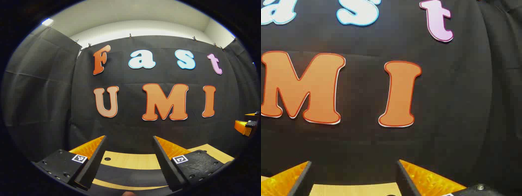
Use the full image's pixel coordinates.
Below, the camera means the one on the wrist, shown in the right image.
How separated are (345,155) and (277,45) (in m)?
0.616

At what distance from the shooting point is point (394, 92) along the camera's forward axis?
680 mm

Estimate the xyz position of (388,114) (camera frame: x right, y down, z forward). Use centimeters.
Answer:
(-1.1, 8.1, 68.0)

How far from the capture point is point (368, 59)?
631mm

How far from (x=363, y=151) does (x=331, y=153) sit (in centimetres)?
14.0

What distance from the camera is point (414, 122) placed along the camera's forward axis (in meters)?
0.737

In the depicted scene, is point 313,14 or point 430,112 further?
point 430,112

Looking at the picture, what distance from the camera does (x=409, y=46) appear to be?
0.698 m

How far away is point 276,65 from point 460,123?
95.2cm

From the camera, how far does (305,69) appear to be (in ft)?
1.782

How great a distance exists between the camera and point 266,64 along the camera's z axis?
0.485m

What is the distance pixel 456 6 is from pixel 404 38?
1.734 feet

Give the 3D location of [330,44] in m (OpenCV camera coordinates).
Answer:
(-0.237, -0.244, 0.572)

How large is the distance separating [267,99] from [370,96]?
1.416ft

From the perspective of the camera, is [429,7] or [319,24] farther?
[429,7]

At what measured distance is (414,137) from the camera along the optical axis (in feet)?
2.456

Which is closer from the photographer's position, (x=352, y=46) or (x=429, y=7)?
(x=352, y=46)

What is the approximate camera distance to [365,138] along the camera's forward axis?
0.657 meters

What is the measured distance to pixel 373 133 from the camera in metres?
0.667

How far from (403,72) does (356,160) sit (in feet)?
1.597

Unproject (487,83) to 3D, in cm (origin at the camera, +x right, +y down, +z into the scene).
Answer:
(60.2, -8.8, 85.3)
